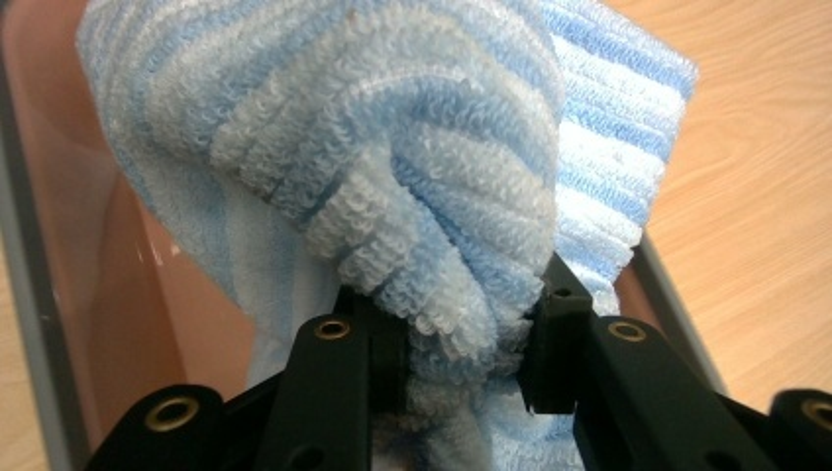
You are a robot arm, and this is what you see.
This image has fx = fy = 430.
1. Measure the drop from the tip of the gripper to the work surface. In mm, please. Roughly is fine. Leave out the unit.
115
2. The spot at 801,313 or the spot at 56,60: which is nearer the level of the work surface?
spot at 801,313
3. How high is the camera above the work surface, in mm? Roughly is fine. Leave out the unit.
222
